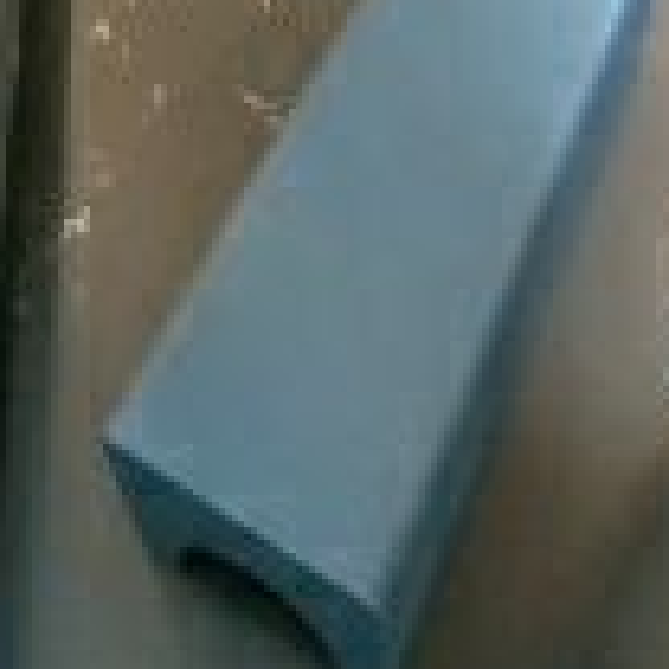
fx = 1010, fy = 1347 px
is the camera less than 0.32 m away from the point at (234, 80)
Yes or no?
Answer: Yes
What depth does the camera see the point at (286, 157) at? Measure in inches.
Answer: Depth: 5.5 in.
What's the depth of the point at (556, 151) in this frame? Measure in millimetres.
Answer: Looks like 137 mm.
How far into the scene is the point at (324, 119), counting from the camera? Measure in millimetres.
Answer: Around 143 mm.
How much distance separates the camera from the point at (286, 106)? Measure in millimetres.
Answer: 175 mm.
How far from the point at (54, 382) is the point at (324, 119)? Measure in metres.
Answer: Approximately 0.050 m.
